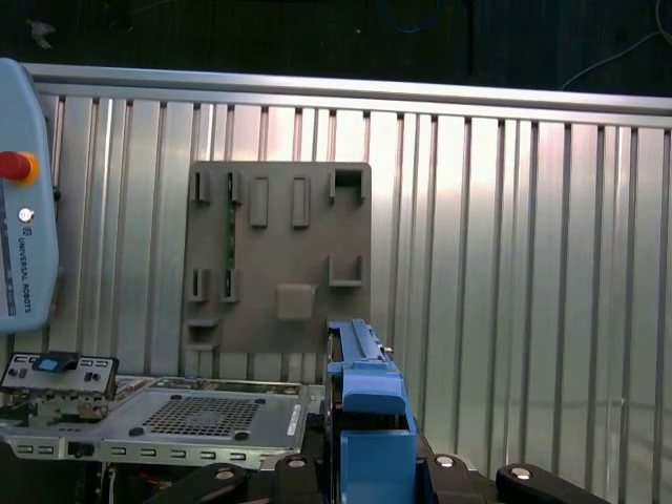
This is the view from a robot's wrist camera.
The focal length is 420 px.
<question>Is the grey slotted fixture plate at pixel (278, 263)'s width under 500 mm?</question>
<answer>yes</answer>
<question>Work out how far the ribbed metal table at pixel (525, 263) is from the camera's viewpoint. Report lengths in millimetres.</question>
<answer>The camera is 483 mm from the ribbed metal table at pixel (525, 263).</answer>
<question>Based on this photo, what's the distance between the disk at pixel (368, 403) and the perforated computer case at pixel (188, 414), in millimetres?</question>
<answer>295 mm or so.</answer>
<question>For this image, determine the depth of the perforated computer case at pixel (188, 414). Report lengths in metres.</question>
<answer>About 0.359 m from the camera.</answer>
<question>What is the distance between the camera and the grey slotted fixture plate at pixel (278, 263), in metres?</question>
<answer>0.469 m from the camera.</answer>
